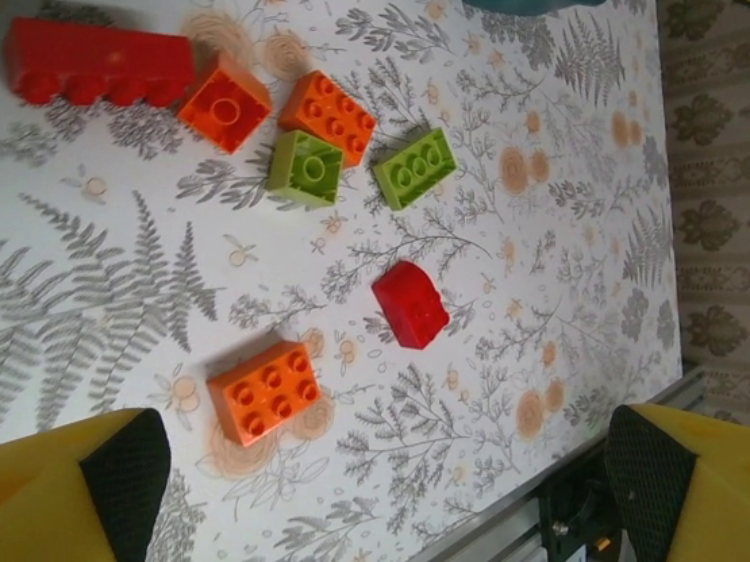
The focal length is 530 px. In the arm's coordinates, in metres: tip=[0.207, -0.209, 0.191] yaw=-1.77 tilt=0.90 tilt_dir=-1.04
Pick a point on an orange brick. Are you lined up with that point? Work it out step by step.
Orange brick: at (264, 389)
Where the gripper would land if it went straight down: (102, 351)
Offset right in the picture ≈ 0.068 m
Offset up in the picture ≈ -0.022 m
Picture right, in the arm's axes = (cos(yaw), sin(yaw)) = (cos(-1.77), sin(-1.77)) = (-0.198, -0.980)
Picture up, in the arm's axes = (-sin(yaw), cos(yaw)) = (0.980, -0.198)
Move = offset right * picture right + offset up * picture up = 0.068 * (-0.198, -0.980) + (-0.022) * (0.980, -0.198) = (-0.035, -0.062) m
Goal = tip + move = (0.207, -0.209) + (-0.035, -0.062) = (0.172, -0.271) m
Length of the move = sqrt((-0.035)^2 + (-0.062)^2) = 0.071 m
Lined up (within 0.02 m)? 0.071 >= 0.02, so no
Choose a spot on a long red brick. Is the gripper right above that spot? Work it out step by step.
Long red brick: at (99, 60)
Where the gripper would land if it went straight down: (102, 351)
Offset right in the picture ≈ -0.015 m
Offset up in the picture ≈ 0.114 m
Picture right, in the arm's axes = (cos(yaw), sin(yaw)) = (cos(-1.77), sin(-1.77)) = (-0.198, -0.980)
Picture up, in the arm's axes = (-sin(yaw), cos(yaw)) = (0.980, -0.198)
Move = offset right * picture right + offset up * picture up = -0.015 * (-0.198, -0.980) + 0.114 * (0.980, -0.198) = (0.115, -0.008) m
Goal = tip + move = (0.207, -0.209) + (0.115, -0.008) = (0.322, -0.217) m
Length of the move = sqrt(0.115^2 + (-0.008)^2) = 0.115 m
Lined up (within 0.02 m)? 0.115 >= 0.02, so no
